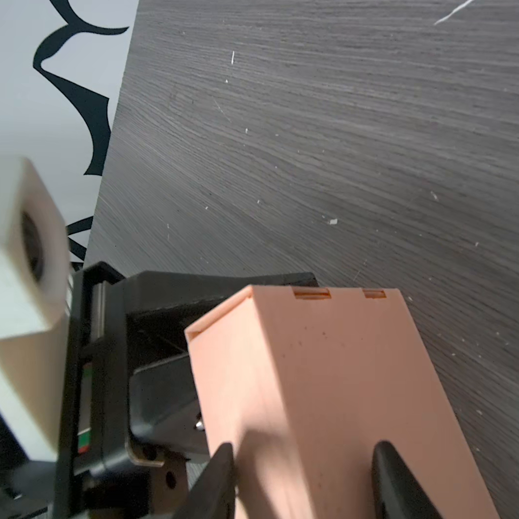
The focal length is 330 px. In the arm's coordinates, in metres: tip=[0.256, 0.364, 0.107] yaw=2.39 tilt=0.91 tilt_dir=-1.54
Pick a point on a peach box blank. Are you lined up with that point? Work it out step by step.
Peach box blank: at (316, 378)
Where the gripper would land if lowered vertically: (303, 458)
Error right in the image ~ 0.007 m
Error up in the image ~ 0.022 m
Image right, in the arm's axes = (cos(yaw), sin(yaw)) = (cos(2.39), sin(2.39)) = (-0.731, 0.683)
Image up, in the arm's axes = (-sin(yaw), cos(yaw)) = (-0.683, -0.731)
Move = error right * image right + error up * image up = 0.007 * (-0.731, 0.683) + 0.022 * (-0.683, -0.731) = (-0.020, -0.011) m
Goal = tip + move = (0.256, 0.364) + (-0.020, -0.011) = (0.236, 0.353) m
Distance to move = sqrt((-0.020)**2 + (-0.011)**2) = 0.023 m
Lined up (within 0.02 m)? 0.023 >= 0.02, so no
